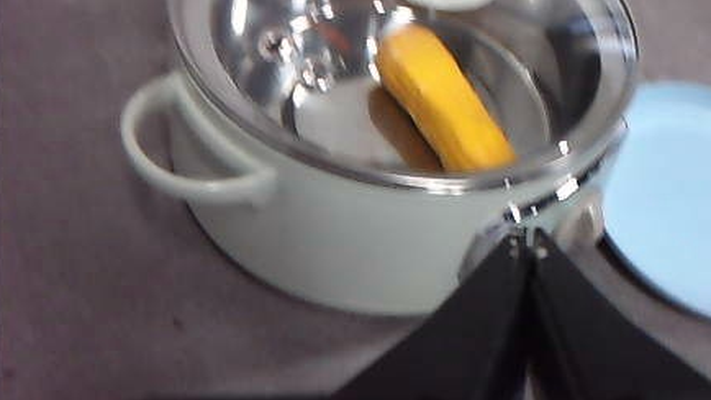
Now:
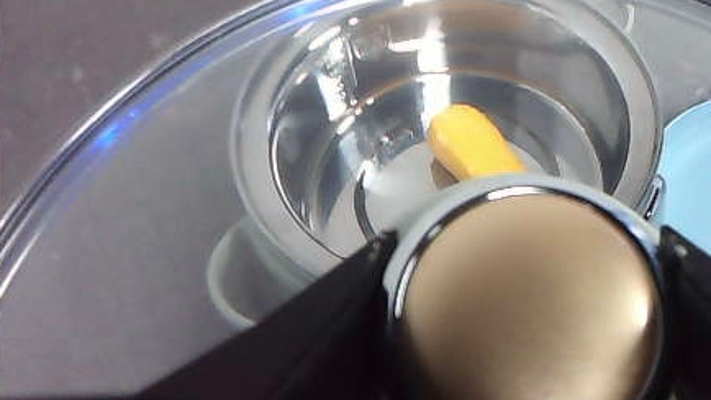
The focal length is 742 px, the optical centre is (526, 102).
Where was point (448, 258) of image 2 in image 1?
moved
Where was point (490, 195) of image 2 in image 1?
moved
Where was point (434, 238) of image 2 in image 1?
moved
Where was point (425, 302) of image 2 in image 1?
moved
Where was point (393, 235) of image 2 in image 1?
on the gripper
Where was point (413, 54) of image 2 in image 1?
out of view
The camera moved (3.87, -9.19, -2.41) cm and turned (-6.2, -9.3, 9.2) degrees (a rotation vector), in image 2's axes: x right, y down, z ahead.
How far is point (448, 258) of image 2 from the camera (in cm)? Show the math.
In image 1: it moved, so can't triangulate
Depth ≈ 10.6 cm
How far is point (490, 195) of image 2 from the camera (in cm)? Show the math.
In image 1: it moved, so can't triangulate
Depth ≈ 11.1 cm
